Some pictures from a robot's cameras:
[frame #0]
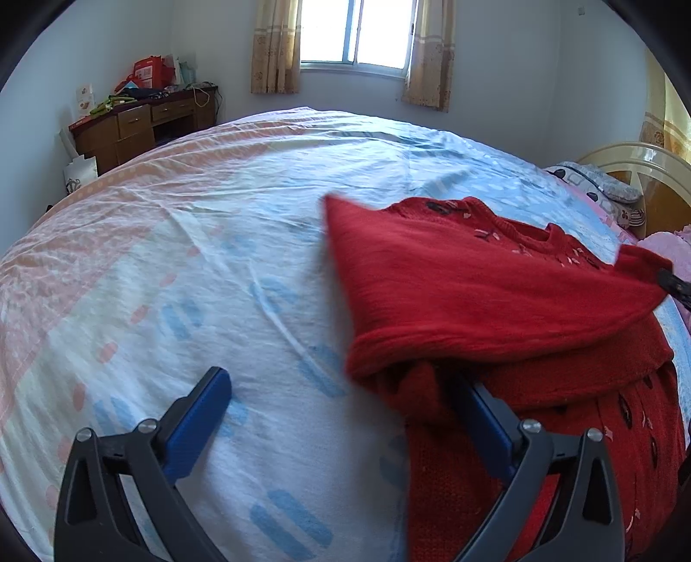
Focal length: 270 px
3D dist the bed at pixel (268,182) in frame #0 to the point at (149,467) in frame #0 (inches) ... 11.5
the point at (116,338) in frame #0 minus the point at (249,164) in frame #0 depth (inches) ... -8.2
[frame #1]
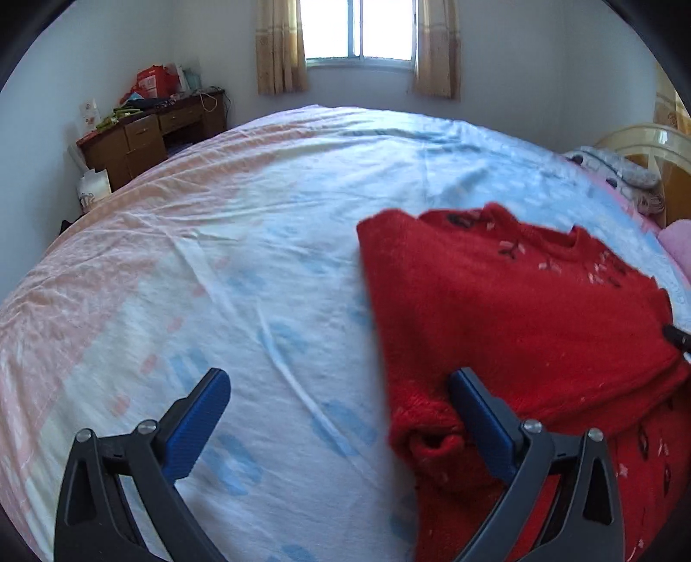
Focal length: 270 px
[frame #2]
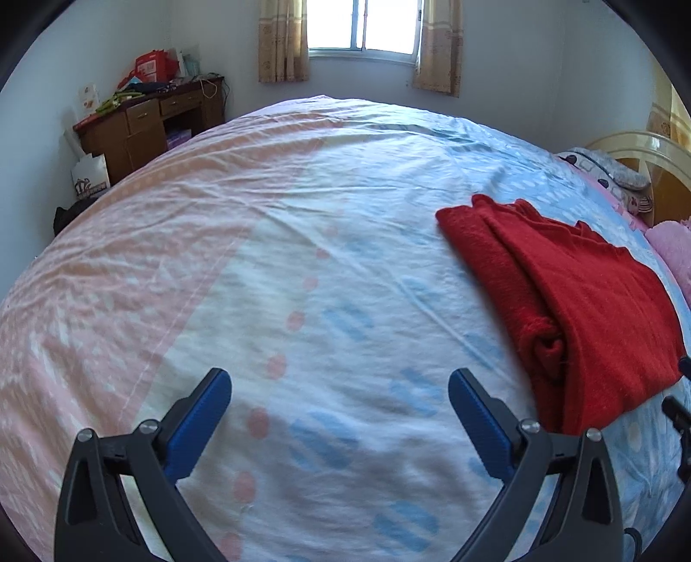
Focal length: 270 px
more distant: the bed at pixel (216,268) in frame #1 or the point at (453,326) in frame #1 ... bed at pixel (216,268) in frame #1
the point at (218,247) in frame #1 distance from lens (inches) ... 8.0
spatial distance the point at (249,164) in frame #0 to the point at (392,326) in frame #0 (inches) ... 12.5
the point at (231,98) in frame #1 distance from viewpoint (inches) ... 64.0
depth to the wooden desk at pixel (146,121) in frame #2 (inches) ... 37.9
